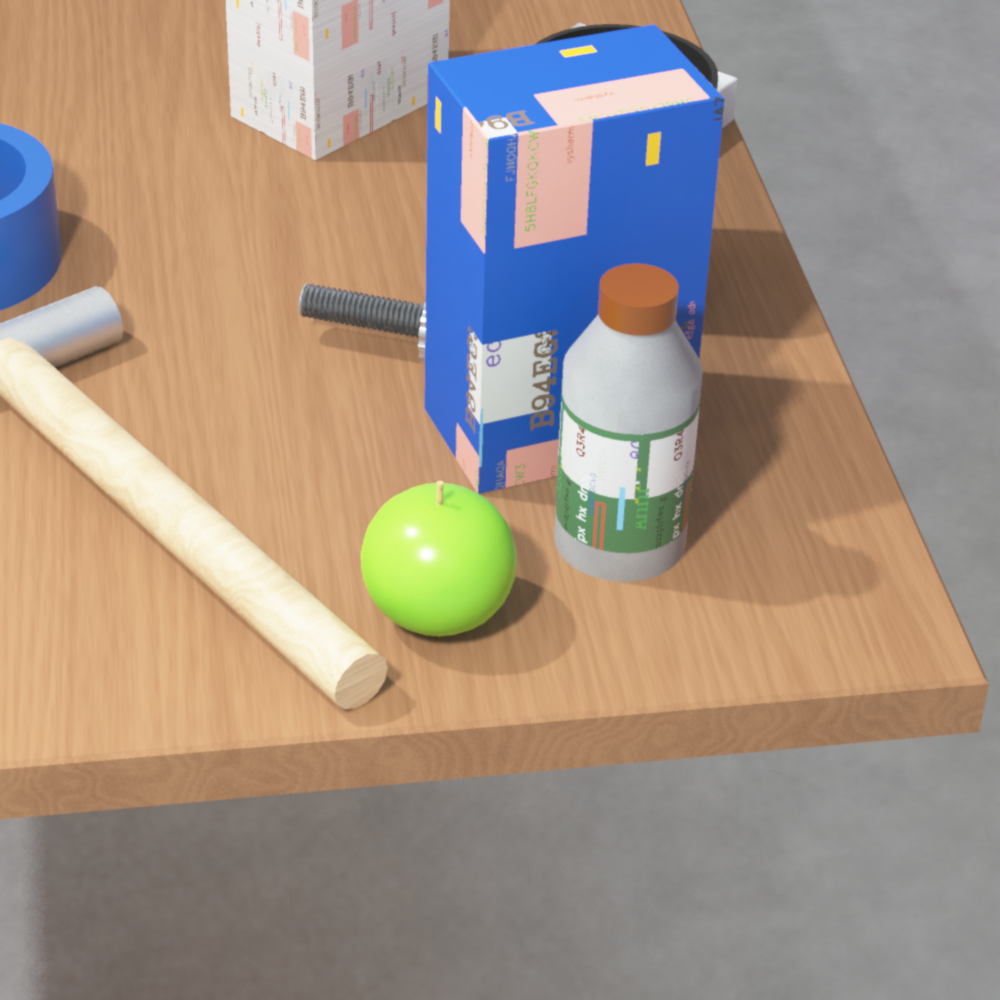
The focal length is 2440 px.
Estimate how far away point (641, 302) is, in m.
0.921
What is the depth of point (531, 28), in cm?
135.5
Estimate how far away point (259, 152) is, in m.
1.243
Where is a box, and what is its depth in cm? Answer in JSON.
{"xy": [551, 222], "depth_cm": 95.7}
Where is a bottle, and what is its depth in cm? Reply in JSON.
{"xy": [628, 432], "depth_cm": 94.1}
